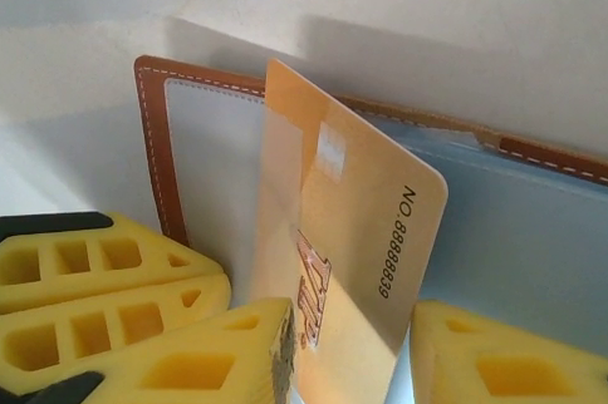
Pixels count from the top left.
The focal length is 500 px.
From the wrist cam's point of view, where is the tan card at pixel <352, 206> relative to the gripper's aim, horizontally and vertically (m)? No need to be exact. -> left: 0.00, up: 0.02
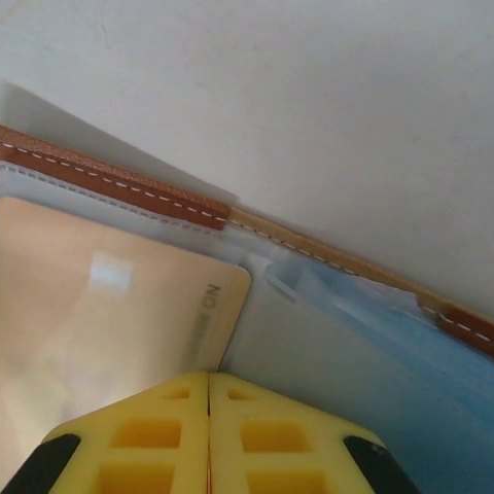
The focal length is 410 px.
From the wrist cam's point of view, where is the card holder at pixel <238, 237> relative to the gripper's aim, horizontally and vertically (m)? No need to be exact. -> right: 0.01, up: 0.04
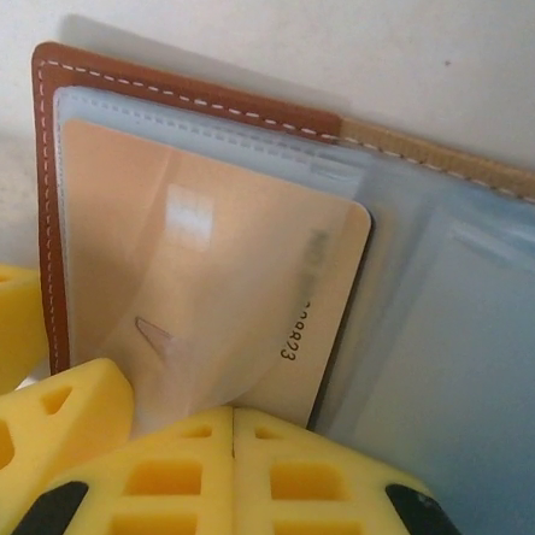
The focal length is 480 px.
From the wrist cam's point of view, where is the tan card at pixel <211, 269> relative to the gripper's aim, horizontally and vertically (m)? No need to be exact. -> left: 0.00, up: 0.04
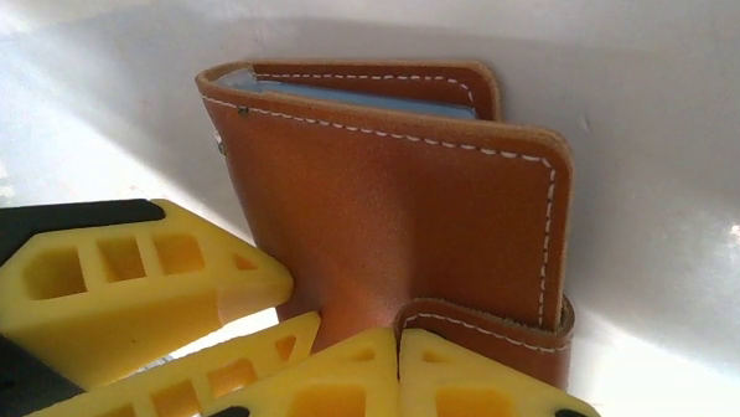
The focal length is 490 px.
From the wrist cam's point of view, where is the card holder at pixel <403, 219> relative to the gripper's aim, horizontally and vertically (m)? No need to be exact. -> right: 0.00, up: 0.03
